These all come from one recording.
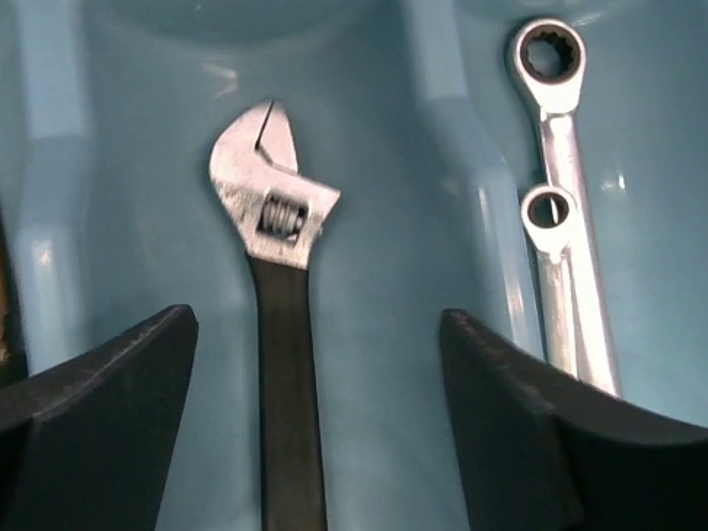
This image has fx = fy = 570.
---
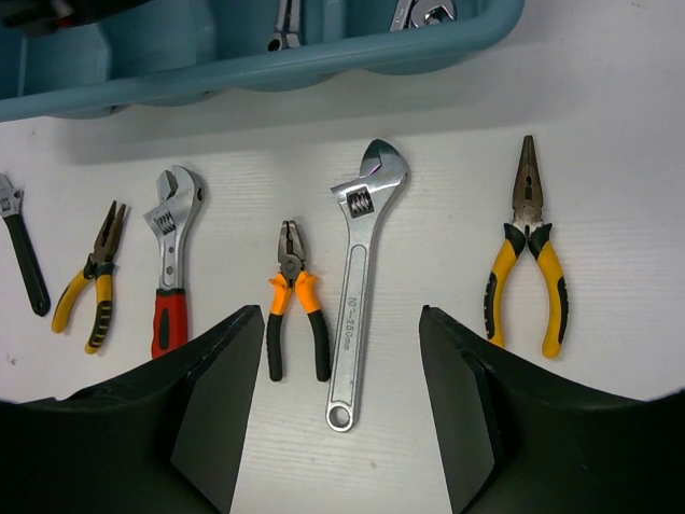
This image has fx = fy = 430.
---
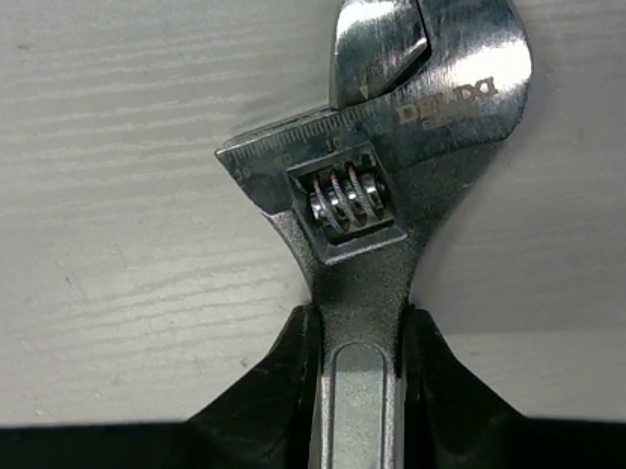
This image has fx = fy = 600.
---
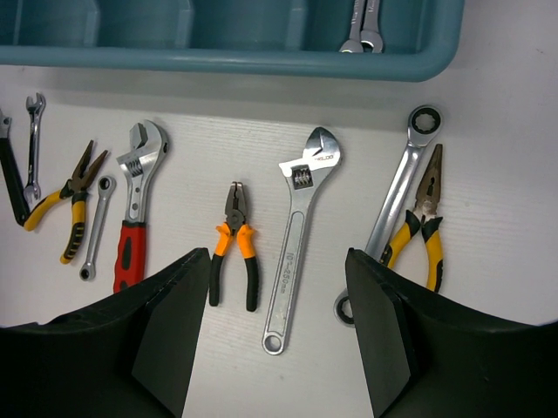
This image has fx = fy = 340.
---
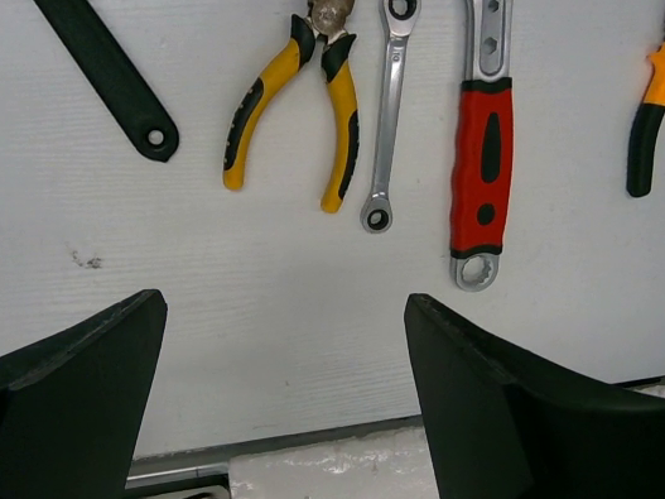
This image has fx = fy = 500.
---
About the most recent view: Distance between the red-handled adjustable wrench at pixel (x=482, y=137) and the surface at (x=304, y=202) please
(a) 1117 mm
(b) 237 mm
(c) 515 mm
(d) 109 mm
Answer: d
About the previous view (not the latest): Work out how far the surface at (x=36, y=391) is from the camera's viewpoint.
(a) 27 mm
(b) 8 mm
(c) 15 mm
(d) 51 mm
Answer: d
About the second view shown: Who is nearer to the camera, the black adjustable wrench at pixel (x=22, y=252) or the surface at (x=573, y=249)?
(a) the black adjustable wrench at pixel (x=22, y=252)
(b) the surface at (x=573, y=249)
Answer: b
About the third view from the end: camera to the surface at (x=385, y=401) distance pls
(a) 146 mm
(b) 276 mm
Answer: a
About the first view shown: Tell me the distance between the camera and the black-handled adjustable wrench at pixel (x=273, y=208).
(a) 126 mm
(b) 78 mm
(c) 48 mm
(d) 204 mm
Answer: d
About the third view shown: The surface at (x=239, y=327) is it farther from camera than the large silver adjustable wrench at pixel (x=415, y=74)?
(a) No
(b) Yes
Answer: b
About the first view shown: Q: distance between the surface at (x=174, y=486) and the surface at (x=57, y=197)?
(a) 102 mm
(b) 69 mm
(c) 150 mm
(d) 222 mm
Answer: a
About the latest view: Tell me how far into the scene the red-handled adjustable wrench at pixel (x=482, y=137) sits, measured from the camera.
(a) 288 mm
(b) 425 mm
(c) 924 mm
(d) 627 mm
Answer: a
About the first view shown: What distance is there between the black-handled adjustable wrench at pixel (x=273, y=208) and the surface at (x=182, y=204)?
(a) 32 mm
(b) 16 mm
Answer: a
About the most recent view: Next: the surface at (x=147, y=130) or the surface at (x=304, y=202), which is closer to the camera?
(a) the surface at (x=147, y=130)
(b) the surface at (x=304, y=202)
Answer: a
